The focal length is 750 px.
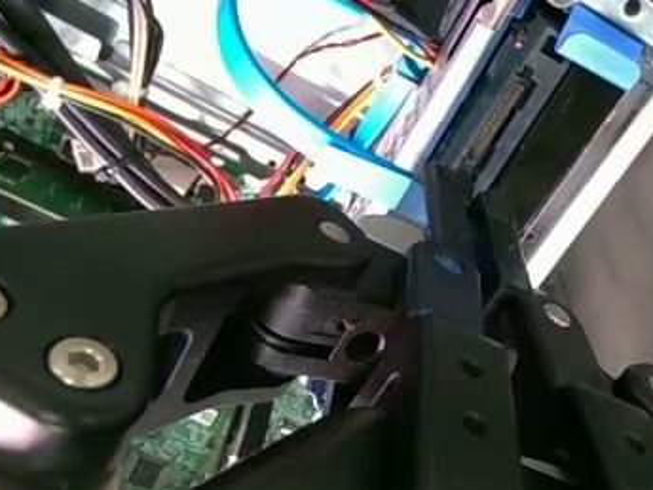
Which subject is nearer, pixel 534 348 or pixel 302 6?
pixel 534 348

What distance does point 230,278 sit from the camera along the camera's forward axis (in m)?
0.097

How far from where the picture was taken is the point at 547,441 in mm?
99

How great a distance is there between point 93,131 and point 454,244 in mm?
158

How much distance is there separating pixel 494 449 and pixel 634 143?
100 millimetres

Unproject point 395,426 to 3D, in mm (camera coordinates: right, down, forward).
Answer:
(8, 21, 86)

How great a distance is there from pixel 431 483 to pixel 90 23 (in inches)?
11.20

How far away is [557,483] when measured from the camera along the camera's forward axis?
90 mm

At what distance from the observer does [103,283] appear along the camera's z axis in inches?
3.31

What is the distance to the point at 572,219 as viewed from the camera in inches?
6.52

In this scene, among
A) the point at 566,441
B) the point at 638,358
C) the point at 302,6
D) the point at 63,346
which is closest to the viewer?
the point at 63,346

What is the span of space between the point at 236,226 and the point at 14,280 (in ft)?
0.106

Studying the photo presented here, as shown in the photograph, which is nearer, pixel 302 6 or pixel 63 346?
pixel 63 346

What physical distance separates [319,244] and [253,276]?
15 mm

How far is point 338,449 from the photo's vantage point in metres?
0.082

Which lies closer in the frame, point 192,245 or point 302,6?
point 192,245

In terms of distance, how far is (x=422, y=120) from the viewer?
0.170m

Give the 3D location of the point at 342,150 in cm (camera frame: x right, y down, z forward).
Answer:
(0.4, -2.1, 16.6)

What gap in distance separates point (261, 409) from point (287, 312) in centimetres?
24.4

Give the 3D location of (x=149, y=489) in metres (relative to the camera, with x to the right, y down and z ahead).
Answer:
(-0.096, 0.134, 0.417)

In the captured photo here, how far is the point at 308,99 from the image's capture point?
0.323 meters

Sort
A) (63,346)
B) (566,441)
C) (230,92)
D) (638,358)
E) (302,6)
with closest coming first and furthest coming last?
1. (63,346)
2. (566,441)
3. (638,358)
4. (302,6)
5. (230,92)

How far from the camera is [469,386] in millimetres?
88
